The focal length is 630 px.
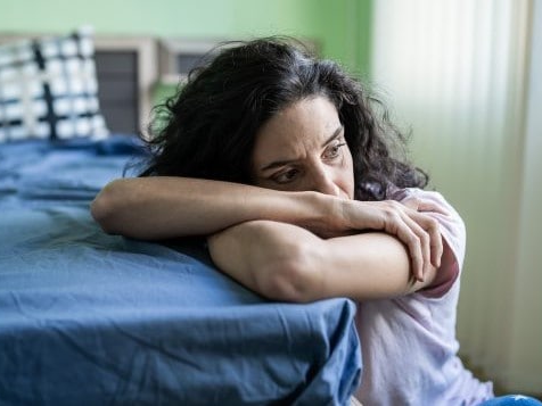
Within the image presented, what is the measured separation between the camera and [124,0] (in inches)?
114

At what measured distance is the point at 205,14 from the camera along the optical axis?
2974 millimetres

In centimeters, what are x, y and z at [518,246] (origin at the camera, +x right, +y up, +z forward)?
(66, -12, 171)

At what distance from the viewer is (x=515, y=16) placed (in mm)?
1712

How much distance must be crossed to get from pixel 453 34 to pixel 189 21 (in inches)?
52.6

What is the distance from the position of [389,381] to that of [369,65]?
2.25 meters

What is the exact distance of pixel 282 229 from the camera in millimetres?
724

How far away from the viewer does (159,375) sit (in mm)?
617

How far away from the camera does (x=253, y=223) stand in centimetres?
77

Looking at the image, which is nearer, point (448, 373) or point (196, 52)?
point (448, 373)

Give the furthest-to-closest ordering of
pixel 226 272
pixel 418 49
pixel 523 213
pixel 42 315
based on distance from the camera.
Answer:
pixel 418 49, pixel 523 213, pixel 226 272, pixel 42 315

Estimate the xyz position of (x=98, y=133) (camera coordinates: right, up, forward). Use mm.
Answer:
(-708, 285, 2578)

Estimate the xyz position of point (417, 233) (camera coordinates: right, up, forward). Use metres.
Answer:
(0.18, -0.04, 0.77)

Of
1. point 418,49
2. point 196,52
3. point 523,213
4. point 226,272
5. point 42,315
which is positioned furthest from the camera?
point 196,52

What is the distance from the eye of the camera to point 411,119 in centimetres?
238

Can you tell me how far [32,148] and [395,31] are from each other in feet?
4.84

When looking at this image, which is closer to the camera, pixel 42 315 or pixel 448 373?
pixel 42 315

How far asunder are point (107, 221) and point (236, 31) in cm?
226

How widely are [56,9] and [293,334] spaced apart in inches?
102

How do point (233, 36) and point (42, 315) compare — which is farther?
point (233, 36)

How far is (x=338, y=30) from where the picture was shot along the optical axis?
3157 mm

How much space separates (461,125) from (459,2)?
1.31 ft

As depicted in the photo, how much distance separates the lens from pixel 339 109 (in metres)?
1.01
